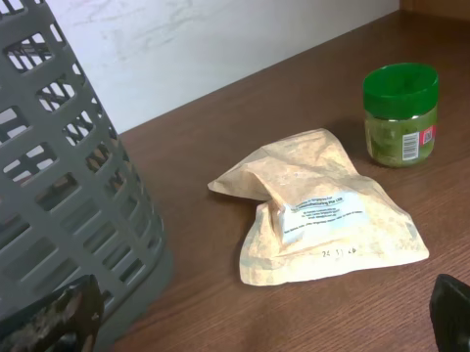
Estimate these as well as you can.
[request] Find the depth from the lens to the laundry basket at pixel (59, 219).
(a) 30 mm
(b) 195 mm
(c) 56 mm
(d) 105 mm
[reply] (b) 195 mm
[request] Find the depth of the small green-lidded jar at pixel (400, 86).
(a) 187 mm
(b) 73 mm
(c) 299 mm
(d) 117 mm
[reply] (c) 299 mm
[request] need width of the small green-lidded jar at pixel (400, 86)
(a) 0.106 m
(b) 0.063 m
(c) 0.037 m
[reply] (b) 0.063 m
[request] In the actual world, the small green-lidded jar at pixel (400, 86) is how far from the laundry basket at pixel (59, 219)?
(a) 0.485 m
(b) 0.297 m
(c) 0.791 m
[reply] (b) 0.297 m
